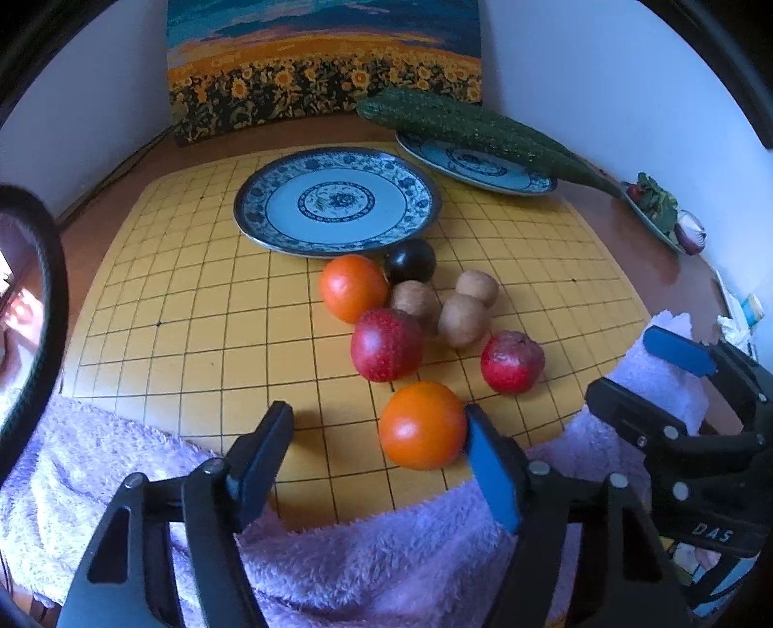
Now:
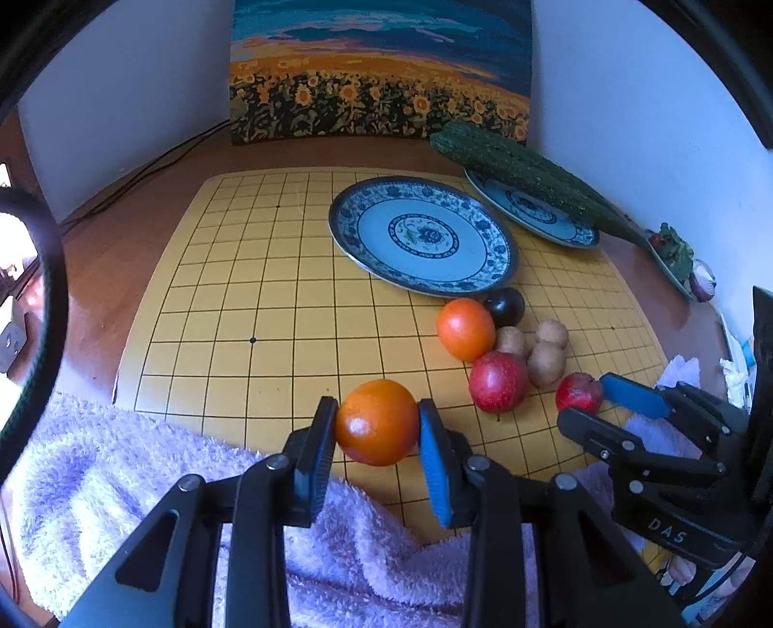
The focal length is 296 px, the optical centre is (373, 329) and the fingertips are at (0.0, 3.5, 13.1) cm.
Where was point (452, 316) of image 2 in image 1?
[333, 276]
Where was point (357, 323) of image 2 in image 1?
[249, 296]
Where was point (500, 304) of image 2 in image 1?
[401, 257]
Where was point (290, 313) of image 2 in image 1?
[192, 294]
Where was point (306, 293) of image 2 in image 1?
[209, 274]
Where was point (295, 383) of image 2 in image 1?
[186, 360]
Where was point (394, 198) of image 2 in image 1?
[312, 171]
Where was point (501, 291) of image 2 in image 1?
[403, 243]
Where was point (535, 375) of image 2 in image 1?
[445, 335]
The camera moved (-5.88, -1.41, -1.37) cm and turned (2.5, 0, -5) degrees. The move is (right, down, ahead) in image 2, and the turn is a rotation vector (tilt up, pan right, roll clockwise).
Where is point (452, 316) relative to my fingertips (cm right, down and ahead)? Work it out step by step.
Same point in image 1: (333, 276)
Lens distortion: small
Without the rotation = (333, 276) rotated by (-2.5, 0, 5) degrees = (337, 286)
Parallax in x = 337 - 452 = -115 px
Pixels from centre = 337 - 373 = -36 px
Depth = (focal length * move right - pixels from centre * move ahead) / parallax = (296 * (-5.88) - (-36) * (-1.37)) / (-115) = (-1740.48 - 49.32) / (-115) = -1789.8 / (-115) = 15.6 cm
Right of the camera = (x - centre x) * depth / focal length = (452 - 373) * 15.6 / 296 = 4.2 cm
Down from the camera = (y - centre y) * depth / focal length = (316 - 329) * 15.6 / 296 = -0.7 cm
From the fingertips = (right, down, depth) - fingertips = (4.2, -0.7, 15.6) - (0.0, 3.5, 13.1) = (4.2, -4.2, 2.5) cm
Between the fingers? no
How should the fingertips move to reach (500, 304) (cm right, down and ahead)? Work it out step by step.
Same point in image 1: (401, 257)
Lens distortion: too large to triangulate
Depth: about 16.3 cm
Right of the camera: about 7.5 cm
Down from the camera: about -1.5 cm
From the fingertips = (right, down, depth) - fingertips = (7.5, -1.5, 16.3) - (0.0, 3.5, 13.1) = (7.5, -5.0, 3.2) cm
Between the fingers? no
